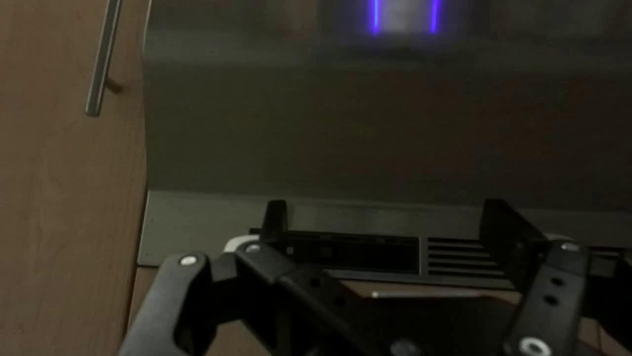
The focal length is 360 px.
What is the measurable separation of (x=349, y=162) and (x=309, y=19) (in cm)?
11.0

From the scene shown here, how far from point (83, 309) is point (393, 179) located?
11.17 inches

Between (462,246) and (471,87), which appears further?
(462,246)

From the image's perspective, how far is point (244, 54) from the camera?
0.204 meters

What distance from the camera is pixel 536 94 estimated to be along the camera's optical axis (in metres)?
0.206

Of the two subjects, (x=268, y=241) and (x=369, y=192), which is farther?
(x=369, y=192)

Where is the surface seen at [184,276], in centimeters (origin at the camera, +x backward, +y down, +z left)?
(-10.0, 2.7, 3.7)

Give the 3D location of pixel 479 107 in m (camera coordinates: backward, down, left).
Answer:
(-0.217, -0.043, -0.097)

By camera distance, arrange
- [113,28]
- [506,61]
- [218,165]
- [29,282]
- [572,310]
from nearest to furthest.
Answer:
[572,310]
[506,61]
[218,165]
[29,282]
[113,28]

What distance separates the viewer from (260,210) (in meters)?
0.316

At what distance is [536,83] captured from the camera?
201 millimetres

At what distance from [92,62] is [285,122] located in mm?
248

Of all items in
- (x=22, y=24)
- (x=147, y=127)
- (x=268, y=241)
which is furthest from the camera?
(x=22, y=24)

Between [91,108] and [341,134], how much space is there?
229mm

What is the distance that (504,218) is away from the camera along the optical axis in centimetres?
14.3

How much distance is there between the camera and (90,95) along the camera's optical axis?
1.056 feet

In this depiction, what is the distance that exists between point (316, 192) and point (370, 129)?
8.6 centimetres

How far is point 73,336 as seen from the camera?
306 mm

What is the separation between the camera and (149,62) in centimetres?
20.9

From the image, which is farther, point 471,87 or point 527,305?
point 471,87

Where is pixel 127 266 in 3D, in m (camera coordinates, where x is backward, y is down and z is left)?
(-0.316, 0.077, 0.166)

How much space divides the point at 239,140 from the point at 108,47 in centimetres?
18.8

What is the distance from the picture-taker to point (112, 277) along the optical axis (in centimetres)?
31.5
